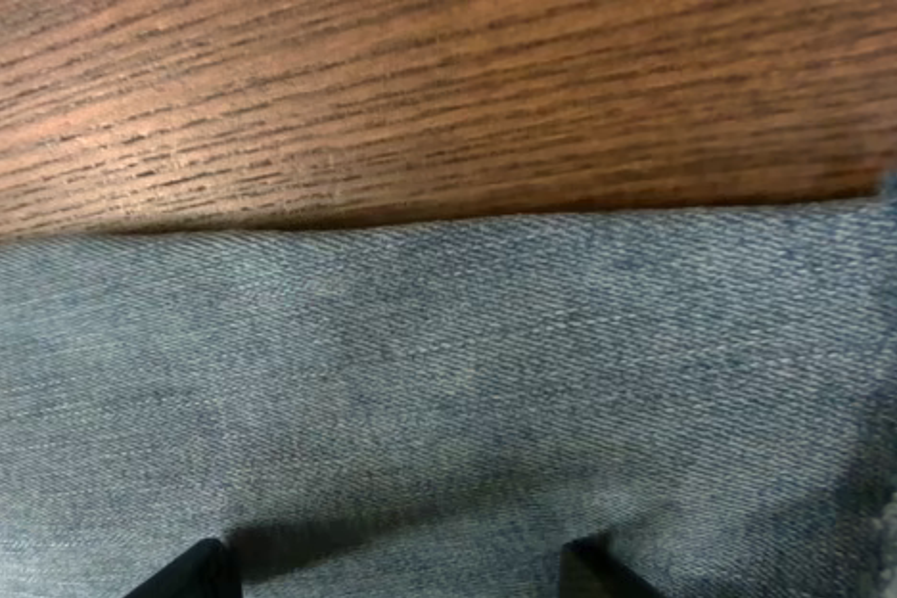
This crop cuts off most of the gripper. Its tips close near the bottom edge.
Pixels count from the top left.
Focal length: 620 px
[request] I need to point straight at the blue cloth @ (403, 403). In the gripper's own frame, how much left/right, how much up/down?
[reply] Shift 0.1cm to the right and 2.5cm up.
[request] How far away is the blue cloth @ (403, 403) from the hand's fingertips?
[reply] It measures 2.6cm.
